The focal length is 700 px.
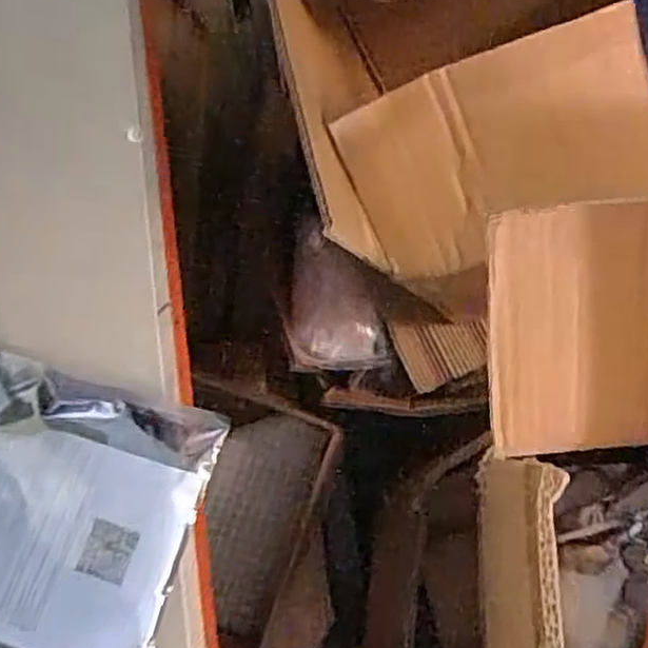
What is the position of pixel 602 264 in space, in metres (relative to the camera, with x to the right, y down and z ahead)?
(0.157, -0.034, 0.369)

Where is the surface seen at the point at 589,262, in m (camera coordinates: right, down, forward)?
(0.150, -0.035, 0.369)

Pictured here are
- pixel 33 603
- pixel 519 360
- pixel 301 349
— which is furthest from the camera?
pixel 301 349

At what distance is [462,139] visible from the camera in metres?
0.466

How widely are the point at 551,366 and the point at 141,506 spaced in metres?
0.225

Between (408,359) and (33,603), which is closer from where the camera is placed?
(33,603)

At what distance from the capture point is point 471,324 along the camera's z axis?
2.541 feet

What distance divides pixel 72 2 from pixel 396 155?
21.5 centimetres

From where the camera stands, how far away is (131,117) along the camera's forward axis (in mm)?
396

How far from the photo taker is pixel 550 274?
37.5 cm

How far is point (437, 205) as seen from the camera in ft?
1.614

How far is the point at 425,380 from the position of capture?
79.4 cm

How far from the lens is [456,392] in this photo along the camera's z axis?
779 millimetres

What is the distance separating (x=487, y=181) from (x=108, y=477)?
11.82 inches

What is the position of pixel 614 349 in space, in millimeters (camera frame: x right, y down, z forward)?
(171, 13, 389)

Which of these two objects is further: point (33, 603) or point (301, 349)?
point (301, 349)

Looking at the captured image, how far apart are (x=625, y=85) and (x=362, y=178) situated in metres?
0.194

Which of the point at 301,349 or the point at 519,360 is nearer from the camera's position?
the point at 519,360

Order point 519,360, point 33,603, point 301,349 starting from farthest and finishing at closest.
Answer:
point 301,349 → point 519,360 → point 33,603

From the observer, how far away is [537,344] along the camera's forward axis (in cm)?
39.8

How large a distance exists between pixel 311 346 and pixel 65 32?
1.473 feet

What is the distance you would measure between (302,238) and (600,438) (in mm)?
487

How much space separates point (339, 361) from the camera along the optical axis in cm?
80.4
